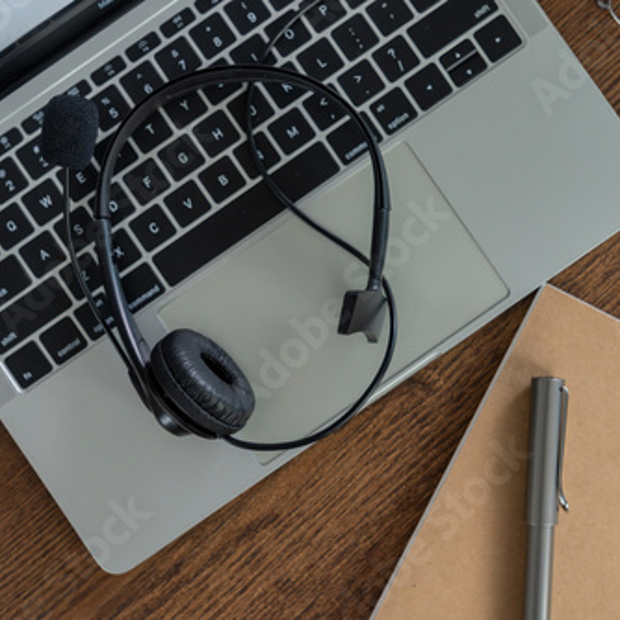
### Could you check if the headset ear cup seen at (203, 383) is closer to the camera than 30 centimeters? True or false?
False.

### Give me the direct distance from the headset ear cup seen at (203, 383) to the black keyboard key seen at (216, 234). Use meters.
0.077 meters.

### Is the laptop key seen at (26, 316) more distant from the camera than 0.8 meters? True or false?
False.

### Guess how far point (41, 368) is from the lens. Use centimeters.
51.6 centimeters.

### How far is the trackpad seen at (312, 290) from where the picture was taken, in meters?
0.519 meters.

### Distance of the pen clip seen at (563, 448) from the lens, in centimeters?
52.9 centimeters.

